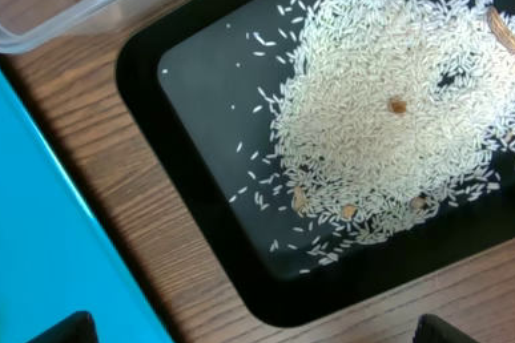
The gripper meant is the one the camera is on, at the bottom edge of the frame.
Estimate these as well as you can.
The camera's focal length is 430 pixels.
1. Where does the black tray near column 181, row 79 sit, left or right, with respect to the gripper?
Left.
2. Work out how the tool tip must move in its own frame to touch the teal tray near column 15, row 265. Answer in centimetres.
Shift 17.0 centimetres left, 11.1 centimetres down and 17.8 centimetres forward.
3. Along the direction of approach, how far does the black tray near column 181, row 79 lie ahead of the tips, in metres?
About 0.191 metres, forward only.
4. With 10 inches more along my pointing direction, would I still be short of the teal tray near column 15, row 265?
No.
